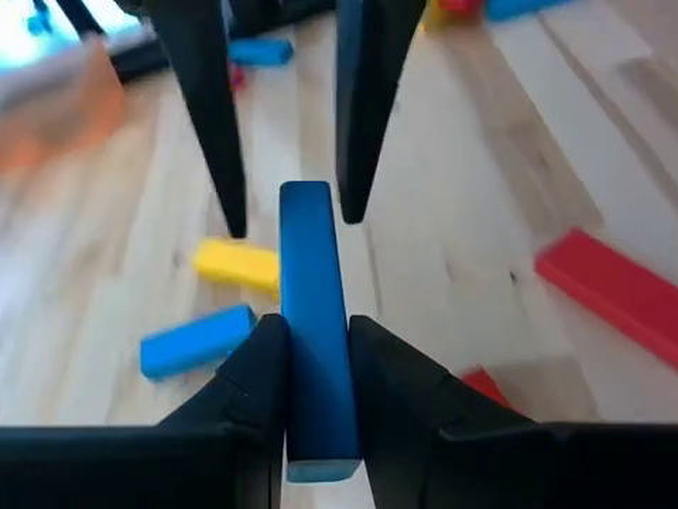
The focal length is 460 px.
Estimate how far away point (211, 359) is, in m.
0.28
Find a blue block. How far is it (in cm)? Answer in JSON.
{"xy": [321, 431], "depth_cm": 8.7}
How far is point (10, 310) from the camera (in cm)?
38.3
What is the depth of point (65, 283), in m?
0.38
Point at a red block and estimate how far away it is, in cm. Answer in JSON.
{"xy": [650, 310], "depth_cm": 20.6}
